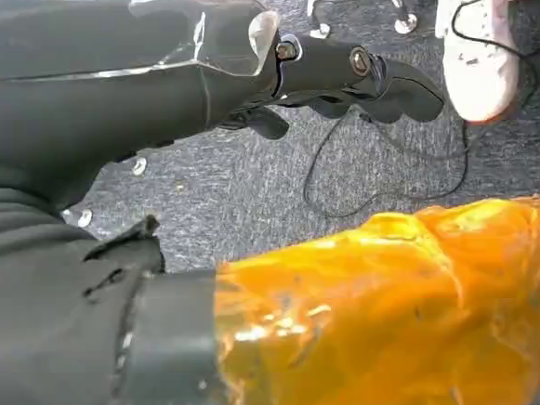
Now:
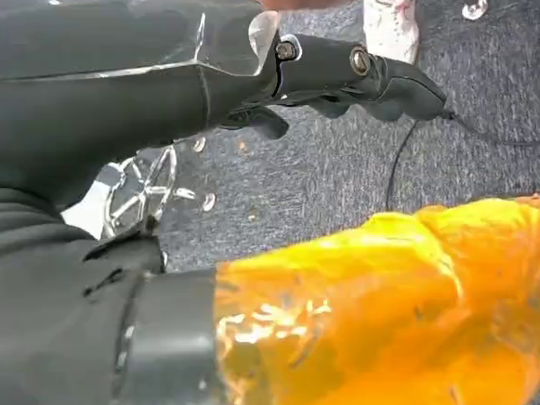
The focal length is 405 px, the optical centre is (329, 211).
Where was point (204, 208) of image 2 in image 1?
[134, 172]
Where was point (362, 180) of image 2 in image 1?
[286, 166]
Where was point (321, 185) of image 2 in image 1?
[248, 165]
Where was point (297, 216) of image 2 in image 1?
[223, 192]
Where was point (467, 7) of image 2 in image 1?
[399, 21]
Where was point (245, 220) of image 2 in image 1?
[174, 189]
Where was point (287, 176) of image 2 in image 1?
[219, 152]
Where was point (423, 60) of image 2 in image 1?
hidden
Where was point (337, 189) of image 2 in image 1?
[263, 170]
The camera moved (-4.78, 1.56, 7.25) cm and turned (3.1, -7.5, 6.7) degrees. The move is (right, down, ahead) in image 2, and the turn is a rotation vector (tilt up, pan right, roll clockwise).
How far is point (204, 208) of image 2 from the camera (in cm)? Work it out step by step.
Match in image 1: (134, 172)
Lens distortion: small
With the camera's turn undone = (134, 172) rotated by (-3.1, 7.5, -6.7) degrees = (194, 214)
Shift in x = 194 - 204 = -10 px
Pixels from centre = 194 - 329 = -135 px
Depth = (focal length · move right - pixels from centre · move ahead) / shift = (405 · (-4.78) - (-135) · 7.25) / (-10) = (-1935.9 - (-978.75)) / (-10) = -957.15 / (-10) = 95.7 cm
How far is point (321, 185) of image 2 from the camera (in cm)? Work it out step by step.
Match in image 1: (248, 165)
Lens distortion: small
With the camera's turn undone = (248, 165) rotated by (-3.1, 7.5, -6.7) degrees = (299, 194)
Shift in x = 299 - 321 = -22 px
Pixels from centre = 299 - 329 = -30 px
Depth = (focal length · move right - pixels from centre · move ahead) / shift = (405 · (-4.78) - (-30) · 7.25) / (-22) = (-1935.9 - (-217.5)) / (-22) = -1718.4 / (-22) = 78.1 cm
